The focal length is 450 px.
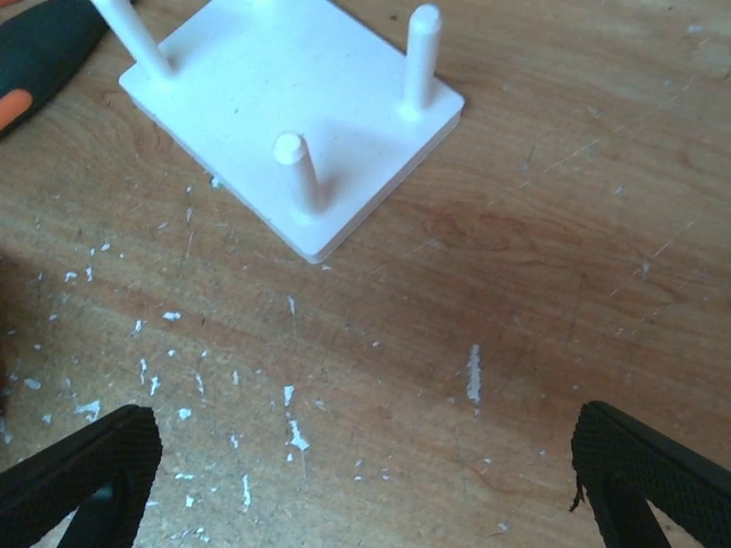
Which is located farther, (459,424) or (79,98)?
(79,98)

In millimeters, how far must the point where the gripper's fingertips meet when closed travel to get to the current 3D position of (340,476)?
126

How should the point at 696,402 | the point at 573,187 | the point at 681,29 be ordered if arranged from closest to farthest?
the point at 696,402 < the point at 573,187 < the point at 681,29

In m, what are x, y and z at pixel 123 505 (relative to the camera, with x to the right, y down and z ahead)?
(-0.045, 0.045, 0.084)

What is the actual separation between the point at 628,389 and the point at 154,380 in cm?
23.1

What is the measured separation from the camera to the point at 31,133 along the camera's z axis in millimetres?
262

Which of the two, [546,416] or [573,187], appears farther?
[573,187]

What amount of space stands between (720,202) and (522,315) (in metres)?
0.125

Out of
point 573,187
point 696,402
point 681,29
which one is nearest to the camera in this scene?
point 696,402

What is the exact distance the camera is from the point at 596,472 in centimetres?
8.6

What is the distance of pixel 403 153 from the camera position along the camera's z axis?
0.756ft

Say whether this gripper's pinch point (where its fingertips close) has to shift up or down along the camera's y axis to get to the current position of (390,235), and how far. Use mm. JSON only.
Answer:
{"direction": "up", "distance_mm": 52}

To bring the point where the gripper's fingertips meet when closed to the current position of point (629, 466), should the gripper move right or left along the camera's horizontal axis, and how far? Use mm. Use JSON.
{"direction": "right", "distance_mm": 45}

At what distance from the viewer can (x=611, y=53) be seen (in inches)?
10.21

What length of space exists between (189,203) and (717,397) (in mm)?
283

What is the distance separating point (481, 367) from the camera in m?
0.215

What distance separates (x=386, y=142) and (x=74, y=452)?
198mm

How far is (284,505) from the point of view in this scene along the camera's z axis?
0.664 ft

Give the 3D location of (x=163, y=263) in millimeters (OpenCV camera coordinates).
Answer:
(-106, -5, 237)

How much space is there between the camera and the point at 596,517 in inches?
3.42

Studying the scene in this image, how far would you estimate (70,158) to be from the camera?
0.842 ft

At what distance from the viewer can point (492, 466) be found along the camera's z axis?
0.666ft

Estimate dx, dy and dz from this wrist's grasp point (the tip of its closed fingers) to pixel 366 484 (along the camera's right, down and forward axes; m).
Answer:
(0.001, 0.065, 0.108)

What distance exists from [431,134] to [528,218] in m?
0.068

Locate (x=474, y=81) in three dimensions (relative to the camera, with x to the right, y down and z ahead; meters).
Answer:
(0.066, -0.111, 0.258)

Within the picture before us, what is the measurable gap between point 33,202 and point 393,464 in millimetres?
243

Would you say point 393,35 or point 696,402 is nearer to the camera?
point 696,402
